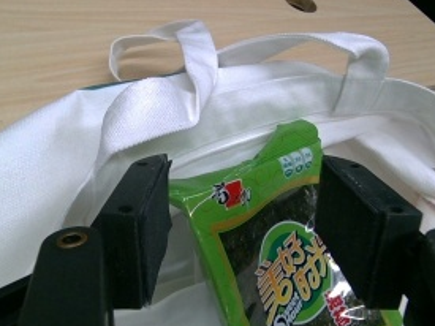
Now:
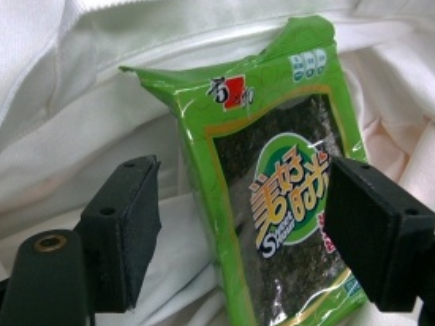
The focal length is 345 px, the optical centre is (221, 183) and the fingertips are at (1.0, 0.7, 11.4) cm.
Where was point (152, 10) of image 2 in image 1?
[165, 138]
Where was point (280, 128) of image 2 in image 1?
[279, 218]
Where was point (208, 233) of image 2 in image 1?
[221, 318]
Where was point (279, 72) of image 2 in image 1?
[271, 171]
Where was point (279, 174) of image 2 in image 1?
[282, 259]
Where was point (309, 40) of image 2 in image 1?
[295, 141]
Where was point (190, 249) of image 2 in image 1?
out of view
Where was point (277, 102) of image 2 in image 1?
[273, 196]
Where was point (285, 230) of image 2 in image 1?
[293, 310]
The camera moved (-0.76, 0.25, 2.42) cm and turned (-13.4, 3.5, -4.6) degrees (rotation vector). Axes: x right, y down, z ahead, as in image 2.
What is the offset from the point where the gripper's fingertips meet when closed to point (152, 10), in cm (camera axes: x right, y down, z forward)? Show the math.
Match in image 1: (165, 138)
Lens distortion: small
Corrected for the turn = (165, 138) rotated by (13.4, -3.5, 4.6) degrees = (146, 45)
Shift in y = 45 - 10 = 35 px
Pixels from centre = 45 - 183 = -138 px
Depth = (focal length * move down - pixels from centre * move ahead) / shift = (345 * 0.25 - (-138) * 2.42) / 35 = (86.25 - (-333.96)) / 35 = 420.21 / 35 = 12.0 cm
Right of the camera = (x - centre x) * depth / focal length = (152 - 221) * 12.0 / 345 = -2.4 cm
Down from the camera = (y - centre y) * depth / focal length = (10 - 183) * 12.0 / 345 = -6.0 cm
Offset = (right, down, depth) - fingertips = (-2.4, -6.0, 12.0) - (1.0, 0.7, 11.4) = (-3.4, -6.7, 0.6) cm
Between the fingers? no
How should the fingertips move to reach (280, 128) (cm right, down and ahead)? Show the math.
Match in image 1: (279, 218)
Lens distortion: small
Corrected for the turn = (279, 218) rotated by (13.4, -3.5, 4.6) degrees = (258, 141)
Shift in x = 258 - 280 = -22 px
Pixels from centre = 258 - 221 = 37 px
Depth = (focal length * move right - pixels from centre * move ahead) / shift = (345 * (-0.76) - 37 * 2.42) / (-22) = (-262.2 - 89.54) / (-22) = -351.74 / (-22) = 16.0 cm
Right of the camera = (x - centre x) * depth / focal length = (280 - 221) * 16.0 / 345 = 2.7 cm
Down from the camera = (y - centre y) * depth / focal length = (128 - 183) * 16.0 / 345 = -2.6 cm
Offset = (right, down, depth) - fingertips = (2.7, -2.6, 16.0) - (1.0, 0.7, 11.4) = (1.7, -3.3, 4.6) cm
Between the fingers? no
